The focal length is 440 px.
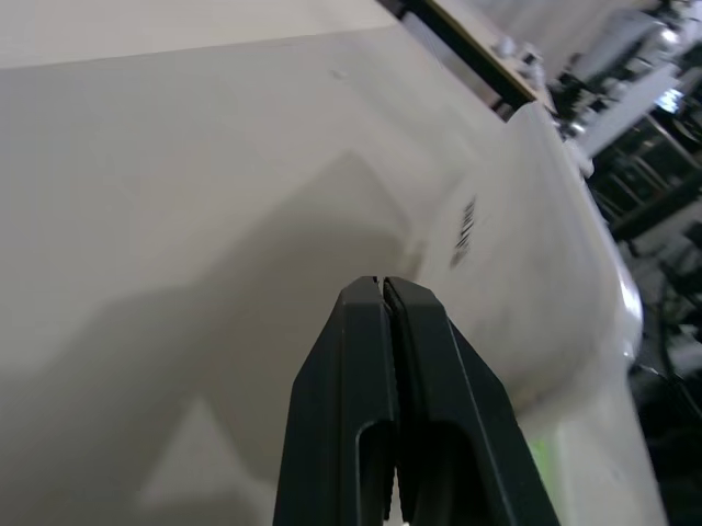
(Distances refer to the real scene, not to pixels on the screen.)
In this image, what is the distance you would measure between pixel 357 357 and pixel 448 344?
15 millimetres

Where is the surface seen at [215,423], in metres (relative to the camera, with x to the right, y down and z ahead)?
(-0.035, 0.041, 0.111)

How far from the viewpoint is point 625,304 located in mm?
87

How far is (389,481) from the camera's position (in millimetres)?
62

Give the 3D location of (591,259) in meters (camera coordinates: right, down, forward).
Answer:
(0.056, -0.001, 0.099)

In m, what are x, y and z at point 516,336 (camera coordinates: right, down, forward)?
(0.040, 0.017, 0.104)

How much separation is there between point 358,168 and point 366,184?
0.013 m

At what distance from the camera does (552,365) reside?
0.294 ft

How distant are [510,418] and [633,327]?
0.041 m

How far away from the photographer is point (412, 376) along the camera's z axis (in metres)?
0.064

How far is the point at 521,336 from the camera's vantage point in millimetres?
102

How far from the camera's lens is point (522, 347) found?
0.100m

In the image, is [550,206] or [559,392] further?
[550,206]

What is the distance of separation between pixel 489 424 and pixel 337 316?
30 millimetres

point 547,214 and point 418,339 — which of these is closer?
point 418,339

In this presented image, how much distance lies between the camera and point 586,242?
0.342 feet

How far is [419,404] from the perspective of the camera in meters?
0.060

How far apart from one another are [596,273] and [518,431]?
0.167 feet

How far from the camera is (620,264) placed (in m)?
0.096

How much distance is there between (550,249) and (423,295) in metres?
0.052
